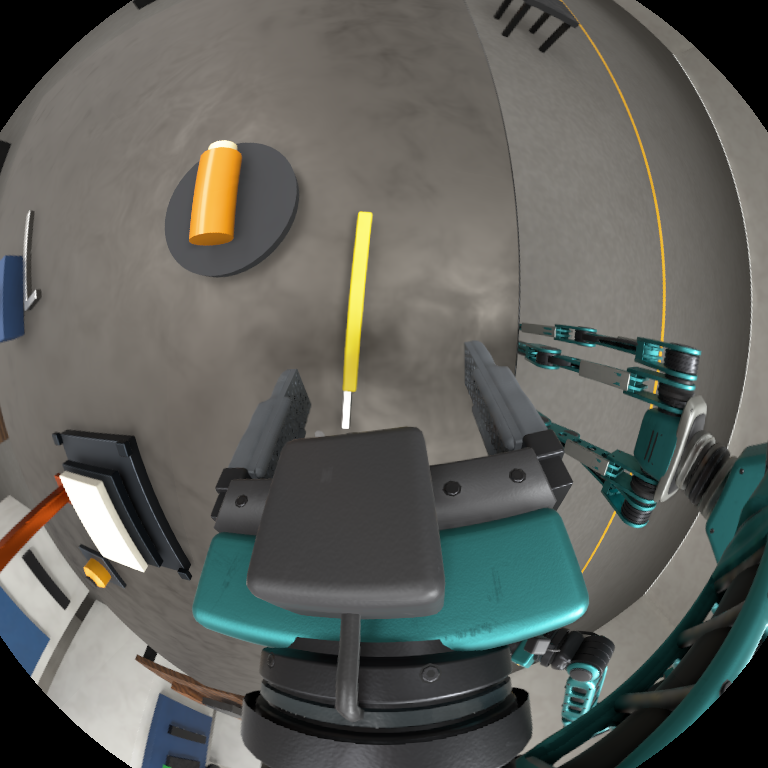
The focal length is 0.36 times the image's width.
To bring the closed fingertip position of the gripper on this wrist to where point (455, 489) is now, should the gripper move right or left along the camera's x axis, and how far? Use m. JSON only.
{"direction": "right", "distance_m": 0.019}

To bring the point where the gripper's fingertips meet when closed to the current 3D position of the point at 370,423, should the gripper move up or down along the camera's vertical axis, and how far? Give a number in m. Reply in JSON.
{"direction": "down", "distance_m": 0.039}

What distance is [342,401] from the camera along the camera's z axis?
0.215m

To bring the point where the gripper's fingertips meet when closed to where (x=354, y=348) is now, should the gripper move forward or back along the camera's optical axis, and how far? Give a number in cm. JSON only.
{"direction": "forward", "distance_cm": 4.6}

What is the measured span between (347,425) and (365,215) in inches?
6.48

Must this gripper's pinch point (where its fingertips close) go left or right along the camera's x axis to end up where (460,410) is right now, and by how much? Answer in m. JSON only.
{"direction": "right", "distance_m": 0.069}

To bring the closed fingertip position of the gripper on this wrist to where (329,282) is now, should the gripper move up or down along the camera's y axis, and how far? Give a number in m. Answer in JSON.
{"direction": "up", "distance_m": 0.073}

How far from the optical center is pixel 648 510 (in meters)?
0.345

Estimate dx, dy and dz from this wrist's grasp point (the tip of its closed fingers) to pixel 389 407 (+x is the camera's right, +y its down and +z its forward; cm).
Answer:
(0.6, 2.5, 7.2)

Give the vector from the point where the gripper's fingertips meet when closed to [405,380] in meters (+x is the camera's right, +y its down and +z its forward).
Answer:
(0.019, 0.002, 0.068)

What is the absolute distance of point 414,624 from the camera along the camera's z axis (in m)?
0.039

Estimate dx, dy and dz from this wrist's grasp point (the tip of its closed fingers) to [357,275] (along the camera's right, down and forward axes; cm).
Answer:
(-1.8, -7.4, 3.2)

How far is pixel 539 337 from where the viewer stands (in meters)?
1.142

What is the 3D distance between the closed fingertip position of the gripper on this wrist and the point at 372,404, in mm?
74

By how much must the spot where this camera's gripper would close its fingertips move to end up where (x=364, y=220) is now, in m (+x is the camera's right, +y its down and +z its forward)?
(-0.014, -0.116, 0.022)

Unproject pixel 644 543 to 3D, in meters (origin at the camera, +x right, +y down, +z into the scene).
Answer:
(3.595, 2.201, 2.126)

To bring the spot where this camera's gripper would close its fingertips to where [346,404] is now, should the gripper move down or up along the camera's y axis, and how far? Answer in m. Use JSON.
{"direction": "down", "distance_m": 0.021}

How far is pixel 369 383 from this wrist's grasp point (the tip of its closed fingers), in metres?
0.066
